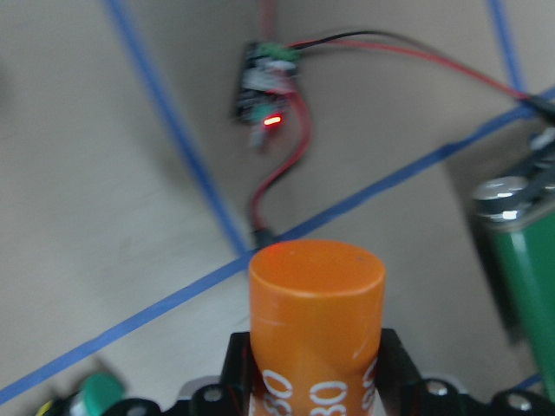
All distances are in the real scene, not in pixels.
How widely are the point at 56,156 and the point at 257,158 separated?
0.134 metres

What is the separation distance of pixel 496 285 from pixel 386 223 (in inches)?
4.33

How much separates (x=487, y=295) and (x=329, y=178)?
16.6 cm

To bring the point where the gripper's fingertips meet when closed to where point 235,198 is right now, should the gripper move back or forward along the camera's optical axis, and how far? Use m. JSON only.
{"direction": "forward", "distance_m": 0.134}

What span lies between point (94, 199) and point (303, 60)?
175 millimetres

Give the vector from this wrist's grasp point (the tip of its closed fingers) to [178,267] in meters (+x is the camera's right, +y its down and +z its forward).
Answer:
(-0.087, -0.015, 0.135)

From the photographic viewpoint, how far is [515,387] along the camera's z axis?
34.4 cm

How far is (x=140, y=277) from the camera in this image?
29.2 cm

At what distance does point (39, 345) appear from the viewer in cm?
28.6

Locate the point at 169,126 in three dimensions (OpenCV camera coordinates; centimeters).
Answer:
(-7.6, -5.7, 27.5)

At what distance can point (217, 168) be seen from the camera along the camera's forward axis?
0.288 metres

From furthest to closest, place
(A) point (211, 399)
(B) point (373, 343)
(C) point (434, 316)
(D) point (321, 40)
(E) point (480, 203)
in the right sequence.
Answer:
(C) point (434, 316) > (D) point (321, 40) > (E) point (480, 203) > (B) point (373, 343) > (A) point (211, 399)

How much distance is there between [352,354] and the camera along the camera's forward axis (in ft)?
0.395

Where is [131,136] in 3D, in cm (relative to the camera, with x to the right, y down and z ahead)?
(-10.1, -5.0, 27.3)

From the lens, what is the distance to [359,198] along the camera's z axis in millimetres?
310

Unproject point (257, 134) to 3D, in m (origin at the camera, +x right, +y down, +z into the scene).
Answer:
(-0.016, -0.054, 0.290)

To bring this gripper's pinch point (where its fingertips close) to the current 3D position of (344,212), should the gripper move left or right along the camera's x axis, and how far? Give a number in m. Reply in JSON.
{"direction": "right", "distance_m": 0.038}

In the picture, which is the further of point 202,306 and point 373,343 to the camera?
point 202,306

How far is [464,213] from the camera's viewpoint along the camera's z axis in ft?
1.051

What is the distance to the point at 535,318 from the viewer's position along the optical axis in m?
0.271

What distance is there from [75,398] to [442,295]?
0.291 m

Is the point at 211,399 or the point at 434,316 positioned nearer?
the point at 211,399

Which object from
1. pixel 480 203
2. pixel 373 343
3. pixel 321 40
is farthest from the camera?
pixel 321 40

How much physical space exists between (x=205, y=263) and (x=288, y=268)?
17.9 centimetres

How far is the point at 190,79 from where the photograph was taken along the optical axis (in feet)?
0.898

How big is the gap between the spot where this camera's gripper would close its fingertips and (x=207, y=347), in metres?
0.172

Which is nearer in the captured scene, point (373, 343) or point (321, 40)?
point (373, 343)
